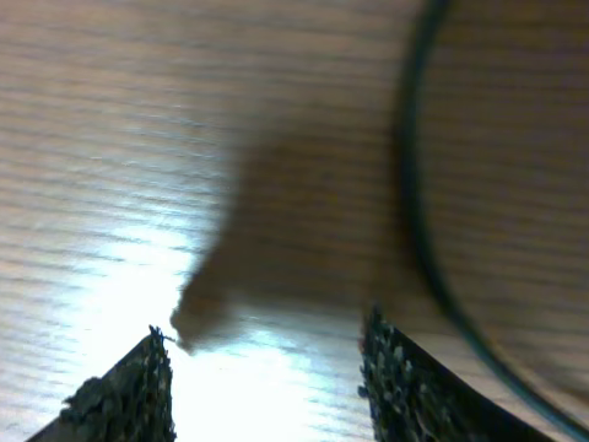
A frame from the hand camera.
Kindly provide the distance between the point at (76, 235) and the point at (414, 41). Report lengths in millimeters. Roughly is fine. 95 millimetres
What's the spatial distance between the point at (318, 144) and the point at (320, 313) in millimeters? Roughly is fine. 43 millimetres
If you measured straight from the point at (572, 310) to the point at (513, 269) with a ruler, what would you get in millimeters? Roughly is fine. 18 millimetres
what is distance of the point at (318, 144) to the camera
Report lengths in millimeters. Roughly is fine. 95 millimetres
Let me know the depth of the point at (314, 359). Report lengths in millimeters. Roughly is fine. 106 millimetres
